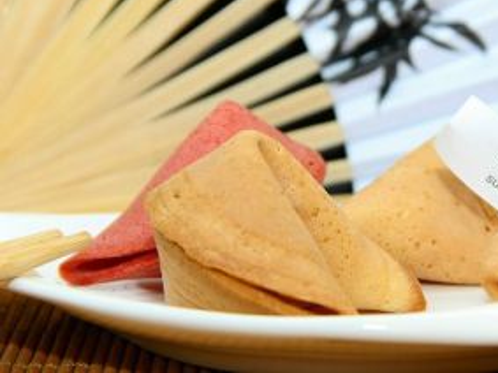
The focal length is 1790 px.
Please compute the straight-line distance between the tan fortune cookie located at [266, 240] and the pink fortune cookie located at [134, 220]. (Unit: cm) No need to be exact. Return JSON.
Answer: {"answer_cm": 8}
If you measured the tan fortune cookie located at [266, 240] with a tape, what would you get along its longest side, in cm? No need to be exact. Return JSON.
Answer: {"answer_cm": 6}
